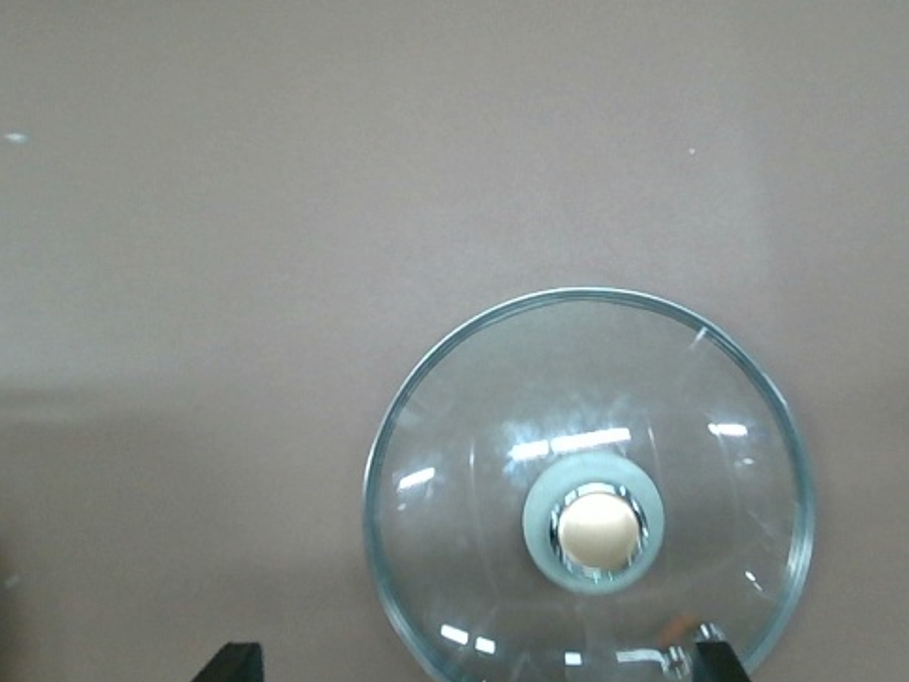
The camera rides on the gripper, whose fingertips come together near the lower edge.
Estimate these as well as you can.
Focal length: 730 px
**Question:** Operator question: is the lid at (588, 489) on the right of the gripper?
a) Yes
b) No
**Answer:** a

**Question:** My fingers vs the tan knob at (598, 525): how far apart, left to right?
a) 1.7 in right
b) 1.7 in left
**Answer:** a

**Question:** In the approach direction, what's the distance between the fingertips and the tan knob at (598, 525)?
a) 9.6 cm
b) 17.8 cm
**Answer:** b

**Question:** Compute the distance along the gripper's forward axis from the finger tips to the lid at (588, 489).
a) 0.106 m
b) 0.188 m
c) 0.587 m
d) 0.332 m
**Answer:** b

